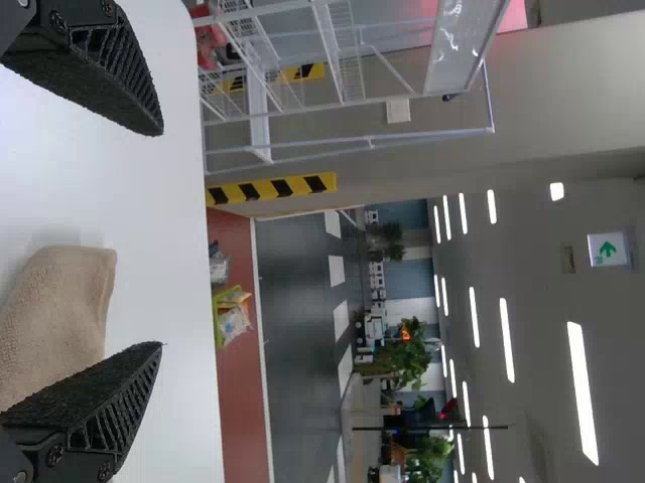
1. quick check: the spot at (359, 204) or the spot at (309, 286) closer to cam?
The spot at (359, 204).
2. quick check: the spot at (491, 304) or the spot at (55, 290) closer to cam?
The spot at (55, 290).
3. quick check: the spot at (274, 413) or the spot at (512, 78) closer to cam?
The spot at (512, 78).
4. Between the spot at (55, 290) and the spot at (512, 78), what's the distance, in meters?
2.22 m.
